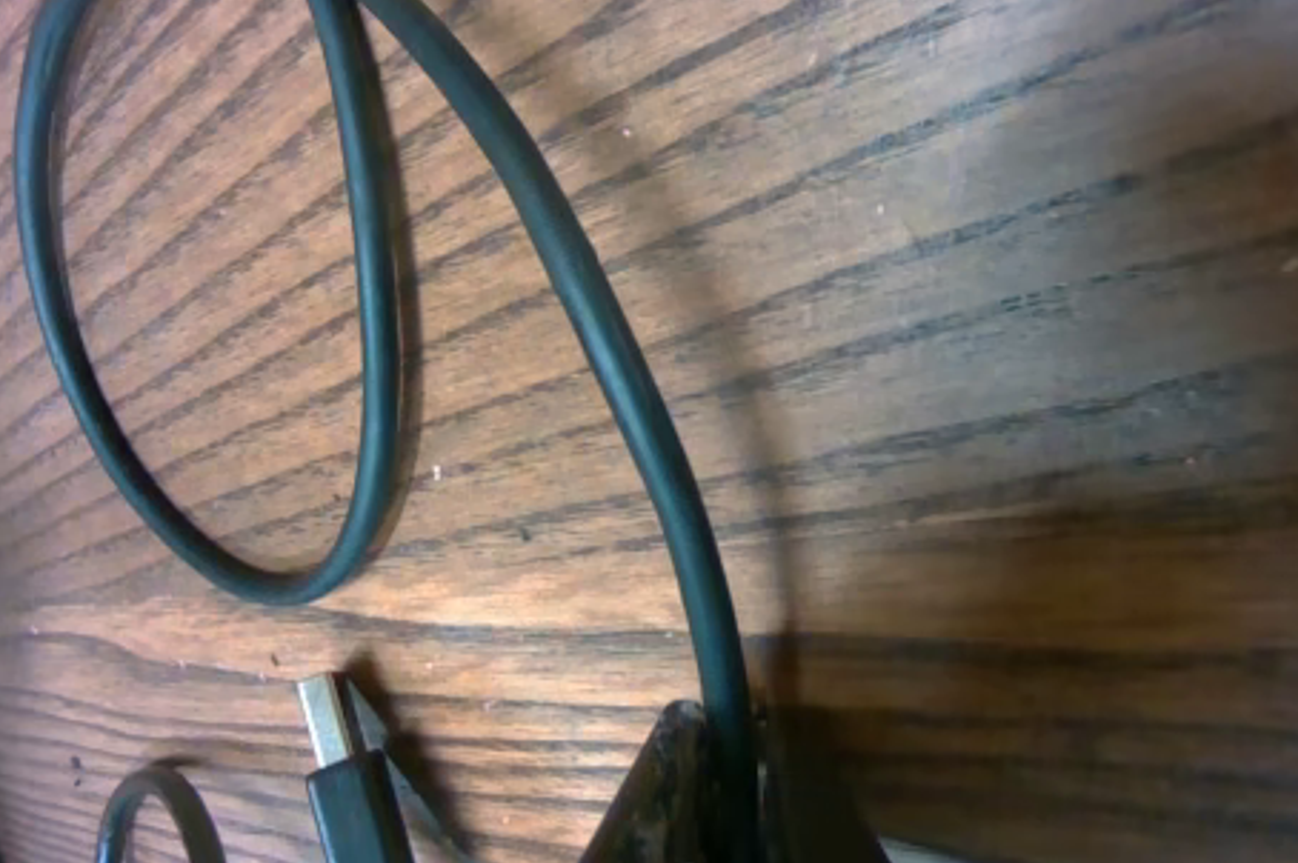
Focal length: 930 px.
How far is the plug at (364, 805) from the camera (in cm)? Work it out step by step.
Real span ≈ 1.0 cm
Edges: (315, 819), (395, 798)
Apparent span = sqrt((395 - 315)^2 + (819 - 798)^2) = 83 px
Depth = focal length * real span / apparent span = 930 * 1.0 / 83 = 11.2 cm
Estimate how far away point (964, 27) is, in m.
0.072
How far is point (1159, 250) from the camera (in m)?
0.069
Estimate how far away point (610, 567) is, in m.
0.104
